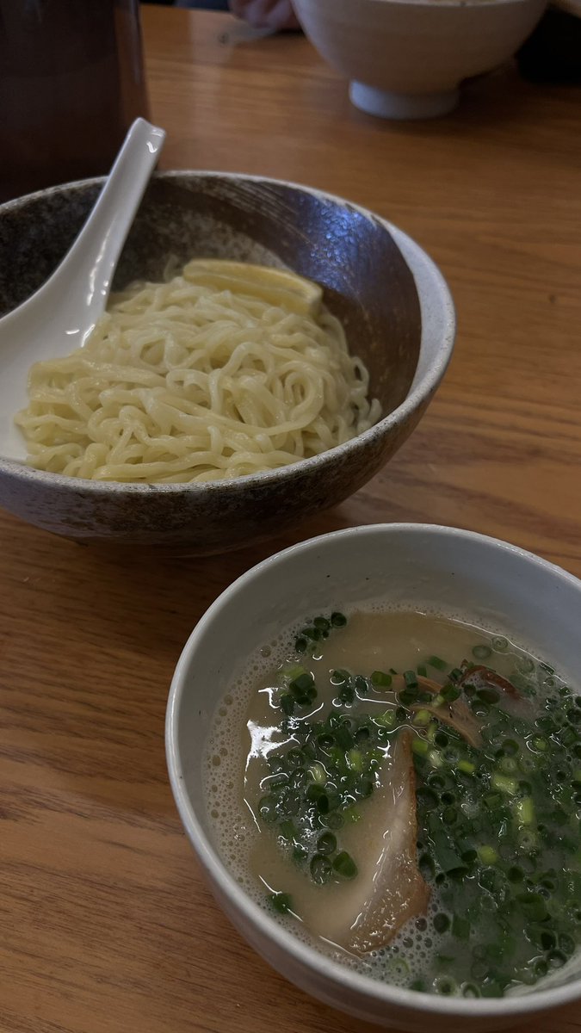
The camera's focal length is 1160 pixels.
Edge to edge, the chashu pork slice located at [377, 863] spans 2.4 centimetres.
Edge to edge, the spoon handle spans 1.6 centimetres.
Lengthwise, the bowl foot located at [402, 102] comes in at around 6.2 centimetres.
